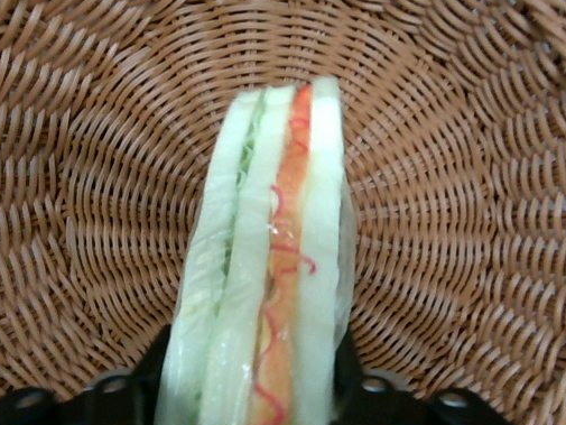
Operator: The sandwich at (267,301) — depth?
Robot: 129 mm.
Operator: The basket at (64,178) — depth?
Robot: 218 mm.
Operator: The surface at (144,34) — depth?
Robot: 202 mm.
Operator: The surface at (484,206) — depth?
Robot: 207 mm.
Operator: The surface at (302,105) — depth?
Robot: 163 mm.
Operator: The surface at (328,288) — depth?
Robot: 133 mm.
